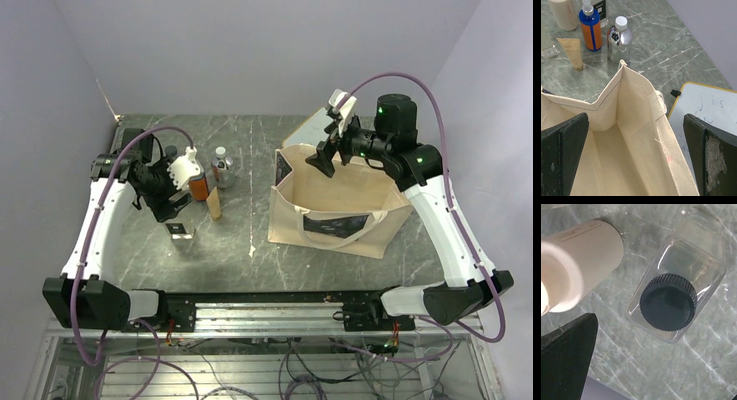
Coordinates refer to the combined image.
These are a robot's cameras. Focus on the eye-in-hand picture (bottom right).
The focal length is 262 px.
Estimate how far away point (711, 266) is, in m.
0.172
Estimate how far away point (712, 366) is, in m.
0.393
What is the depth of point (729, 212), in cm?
30.3
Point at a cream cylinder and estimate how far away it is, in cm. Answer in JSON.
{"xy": [558, 273], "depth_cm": 21.6}
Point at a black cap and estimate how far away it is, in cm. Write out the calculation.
Location: (674, 293)
Edges: (659, 330), (677, 274)
Apparent size = √((677 − 659)² + (330 − 274)²) = 59 px
True size ≈ 3.7 cm
Distance = focal length × true size / apparent size = 262 × 3.7 / 59 = 16.4 cm
